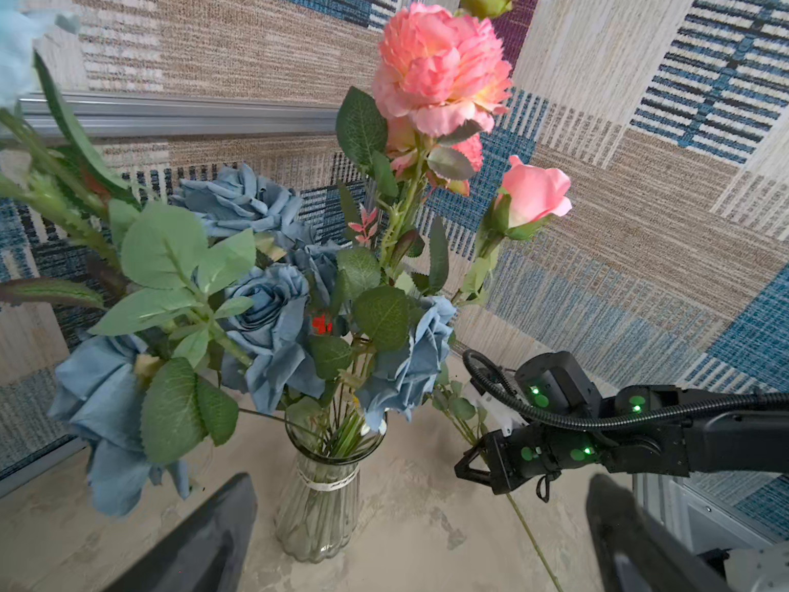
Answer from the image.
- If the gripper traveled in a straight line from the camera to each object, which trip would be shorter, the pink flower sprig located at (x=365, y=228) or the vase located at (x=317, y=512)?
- The pink flower sprig.
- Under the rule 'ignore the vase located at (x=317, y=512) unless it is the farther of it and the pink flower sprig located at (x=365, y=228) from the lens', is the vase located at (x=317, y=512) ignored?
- No.
